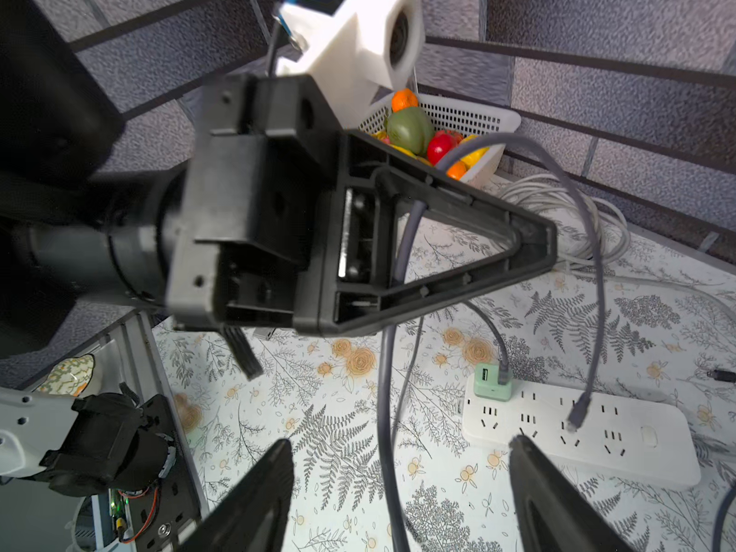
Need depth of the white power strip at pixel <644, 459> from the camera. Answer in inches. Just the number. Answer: 11.2
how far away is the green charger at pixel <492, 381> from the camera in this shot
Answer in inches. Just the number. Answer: 13.1
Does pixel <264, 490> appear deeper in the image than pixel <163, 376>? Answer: No
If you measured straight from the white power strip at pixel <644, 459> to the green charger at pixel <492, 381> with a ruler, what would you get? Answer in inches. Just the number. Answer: 6.3
